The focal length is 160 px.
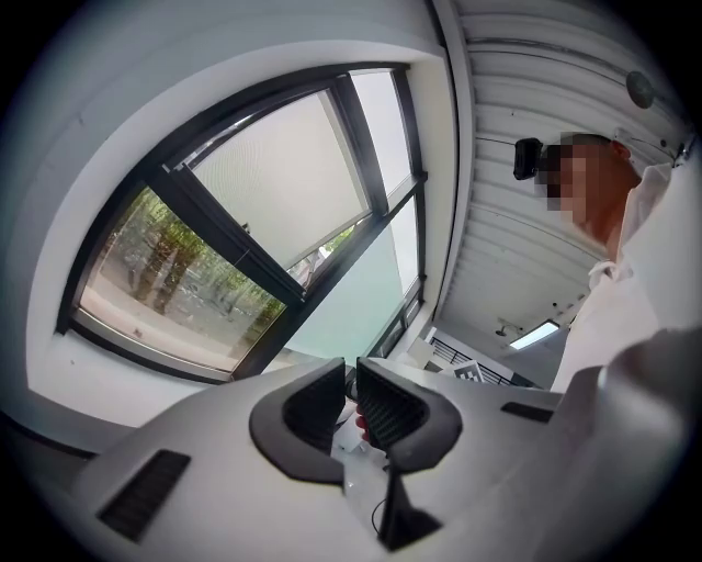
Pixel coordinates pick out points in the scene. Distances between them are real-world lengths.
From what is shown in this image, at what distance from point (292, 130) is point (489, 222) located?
6.523 ft

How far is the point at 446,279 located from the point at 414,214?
134.7 cm

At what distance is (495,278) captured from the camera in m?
1.89

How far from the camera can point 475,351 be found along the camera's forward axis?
11.507ft

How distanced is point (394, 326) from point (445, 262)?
1.20 metres

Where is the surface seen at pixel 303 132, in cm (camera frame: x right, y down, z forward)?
(-23.0, -73.1, 65.3)

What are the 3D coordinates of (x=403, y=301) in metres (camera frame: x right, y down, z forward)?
(0.817, 0.351, 2.435)

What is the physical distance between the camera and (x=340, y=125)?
27.13 inches

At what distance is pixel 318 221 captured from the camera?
1.02m

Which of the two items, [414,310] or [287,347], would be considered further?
[414,310]

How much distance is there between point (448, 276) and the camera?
2.34 metres

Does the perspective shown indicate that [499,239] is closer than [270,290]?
No

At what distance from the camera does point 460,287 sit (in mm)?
2555

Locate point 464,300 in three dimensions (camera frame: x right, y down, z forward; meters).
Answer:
(2.159, 0.412, 2.729)

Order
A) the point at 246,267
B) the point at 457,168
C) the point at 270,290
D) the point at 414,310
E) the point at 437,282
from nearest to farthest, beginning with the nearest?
1. the point at 246,267
2. the point at 270,290
3. the point at 457,168
4. the point at 437,282
5. the point at 414,310

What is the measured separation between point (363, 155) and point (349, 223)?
1.484 ft

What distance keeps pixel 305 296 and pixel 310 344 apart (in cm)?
59.4

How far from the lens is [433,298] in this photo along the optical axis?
9.723 feet

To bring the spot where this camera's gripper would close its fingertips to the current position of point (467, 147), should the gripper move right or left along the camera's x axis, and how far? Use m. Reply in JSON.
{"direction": "right", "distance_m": 0.927}

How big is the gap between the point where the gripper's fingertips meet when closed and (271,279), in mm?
710

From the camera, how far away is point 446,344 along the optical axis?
3800 mm

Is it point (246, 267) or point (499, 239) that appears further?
point (499, 239)

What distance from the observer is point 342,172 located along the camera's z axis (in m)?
0.89

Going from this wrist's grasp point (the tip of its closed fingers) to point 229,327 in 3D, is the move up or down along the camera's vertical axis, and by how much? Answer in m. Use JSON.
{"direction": "down", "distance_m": 0.241}

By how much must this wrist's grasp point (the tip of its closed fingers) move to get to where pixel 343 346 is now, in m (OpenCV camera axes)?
(-0.068, 0.692, 1.623)

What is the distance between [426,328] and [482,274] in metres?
1.79

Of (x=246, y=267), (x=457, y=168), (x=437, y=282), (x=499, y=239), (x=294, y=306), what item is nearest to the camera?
(x=246, y=267)
